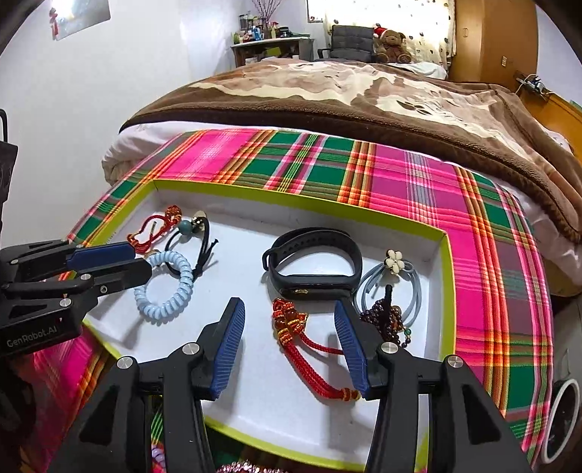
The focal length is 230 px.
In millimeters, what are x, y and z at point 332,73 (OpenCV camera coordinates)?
(204, -792, 907)

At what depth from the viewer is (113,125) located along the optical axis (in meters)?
1.003

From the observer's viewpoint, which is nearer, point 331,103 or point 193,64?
point 331,103

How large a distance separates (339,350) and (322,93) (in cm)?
74.6

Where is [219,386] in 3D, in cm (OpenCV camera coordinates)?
(-2.5, 5.2, 6.6)

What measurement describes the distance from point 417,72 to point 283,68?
1319 millimetres

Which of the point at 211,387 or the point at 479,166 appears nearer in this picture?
the point at 211,387

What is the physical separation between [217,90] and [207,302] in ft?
2.475

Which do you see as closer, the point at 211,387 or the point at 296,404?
the point at 211,387

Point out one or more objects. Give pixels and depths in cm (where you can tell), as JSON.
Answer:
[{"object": "black silicone wristband", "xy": [314, 264], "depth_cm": 16.4}, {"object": "dark garnet bead string", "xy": [387, 317]}, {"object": "grey flower hair tie", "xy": [394, 260]}]

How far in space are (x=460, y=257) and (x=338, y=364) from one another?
0.137 metres

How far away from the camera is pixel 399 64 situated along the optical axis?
4.904 feet

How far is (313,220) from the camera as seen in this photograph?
17.2 centimetres

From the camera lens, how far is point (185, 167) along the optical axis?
0.281 metres

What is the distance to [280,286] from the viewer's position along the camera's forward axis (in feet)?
0.454

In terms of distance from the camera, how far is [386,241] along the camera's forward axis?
158 millimetres

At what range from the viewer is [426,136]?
342 millimetres

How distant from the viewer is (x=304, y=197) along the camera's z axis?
16.8 centimetres
